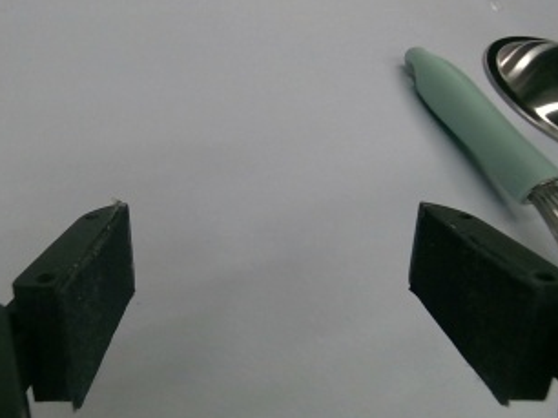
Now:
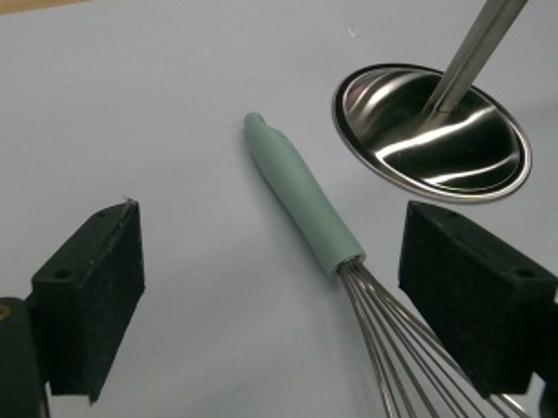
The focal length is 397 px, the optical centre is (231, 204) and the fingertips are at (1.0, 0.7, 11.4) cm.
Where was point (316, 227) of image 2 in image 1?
[503, 149]
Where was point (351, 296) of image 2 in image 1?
[549, 222]
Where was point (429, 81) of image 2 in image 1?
out of view
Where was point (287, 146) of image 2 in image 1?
[458, 73]
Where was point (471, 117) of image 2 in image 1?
out of view
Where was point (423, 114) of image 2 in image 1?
out of view
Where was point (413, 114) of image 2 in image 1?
out of view
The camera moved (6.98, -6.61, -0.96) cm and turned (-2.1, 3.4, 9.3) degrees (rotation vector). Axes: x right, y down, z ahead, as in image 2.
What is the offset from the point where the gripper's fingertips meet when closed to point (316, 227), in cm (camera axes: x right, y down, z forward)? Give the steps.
Same point in image 1: (503, 149)
Lens distortion: small
With the camera's turn undone = (503, 149) rotated by (2.1, -3.4, -9.3) degrees = (459, 96)
Shift in x = 459 − 316 = 143 px
Pixels from centre = 459 − 231 = 228 px
Depth = (focal length × move right − pixels from centre × move ahead) ÷ shift = (397 × 6.98 − 228 × (-0.96)) ÷ 143 = (2771.06 − (-218.88)) ÷ 143 = 2989.94 ÷ 143 = 20.9 cm
Right of the camera = (x − centre x) × depth ÷ focal length = (316 − 231) × 20.9 ÷ 397 = 4.5 cm
Down from the camera = (y − centre y) × depth ÷ focal length = (227 − 204) × 20.9 ÷ 397 = 1.2 cm
From the fingertips = (right, down, depth) − fingertips = (4.5, 1.2, 20.9) − (1.0, 0.7, 11.4) = (3.5, 0.5, 9.5) cm
Between the fingers? no
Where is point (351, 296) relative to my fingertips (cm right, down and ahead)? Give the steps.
Same point in image 1: (549, 222)
Lens distortion: small
With the camera's turn undone = (549, 222) rotated by (2.1, -3.4, -9.3) degrees = (510, 159)
Shift in x = 510 − 351 = 159 px
Pixels from centre = 510 − 231 = 279 px
Depth = (focal length × move right − pixels from centre × move ahead) ÷ shift = (397 × 6.98 − 279 × (-0.96)) ÷ 159 = (2771.06 − (-267.84)) ÷ 159 = 3038.9 ÷ 159 = 19.1 cm
Right of the camera = (x − centre x) × depth ÷ focal length = (351 − 231) × 19.1 ÷ 397 = 5.8 cm
Down from the camera = (y − centre y) × depth ÷ focal length = (296 − 204) × 19.1 ÷ 397 = 4.4 cm
From the fingertips = (right, down, depth) − fingertips = (5.8, 4.4, 19.1) − (1.0, 0.7, 11.4) = (4.8, 3.7, 7.7) cm
Between the fingers? no
